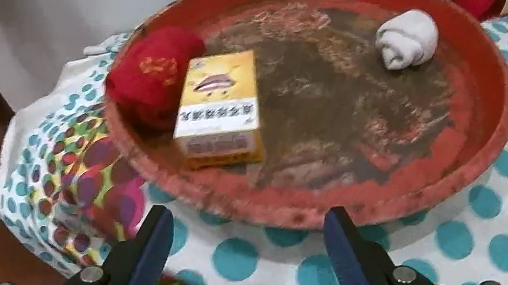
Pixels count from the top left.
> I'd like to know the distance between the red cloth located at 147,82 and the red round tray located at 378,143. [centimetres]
15.8 centimetres.
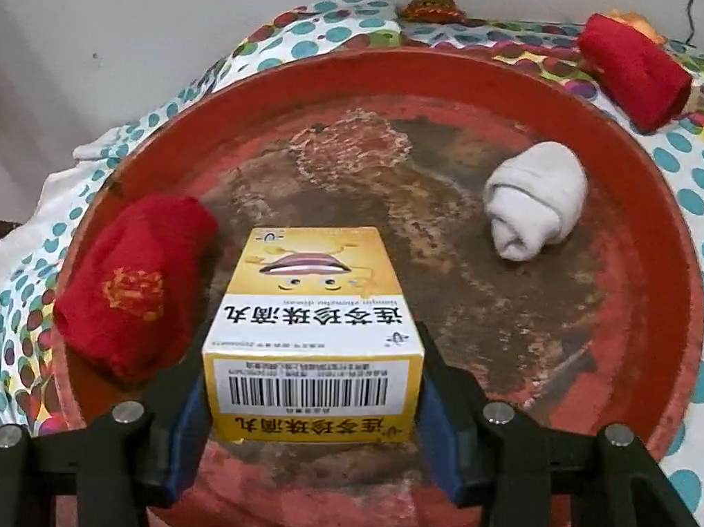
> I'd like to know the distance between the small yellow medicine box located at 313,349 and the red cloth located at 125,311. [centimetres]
10.8 centimetres.
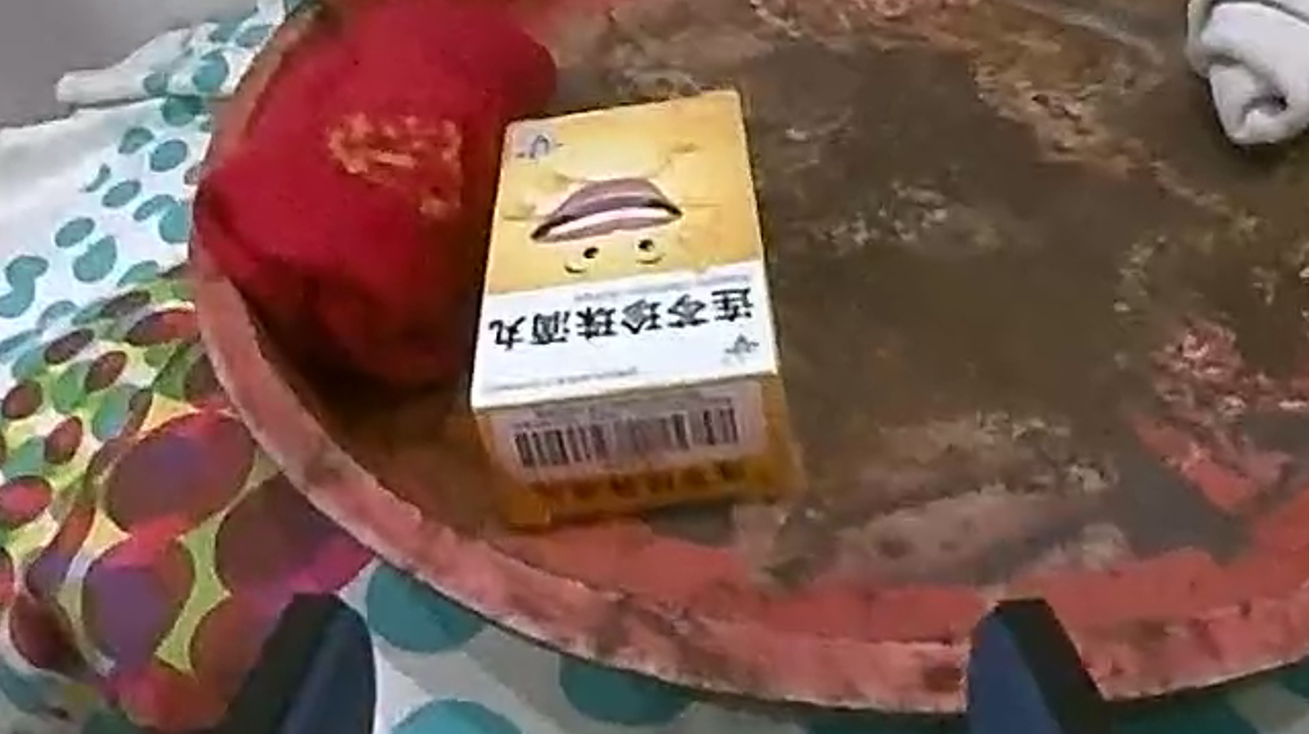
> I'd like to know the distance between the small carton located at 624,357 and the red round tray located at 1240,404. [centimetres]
11.2 centimetres.
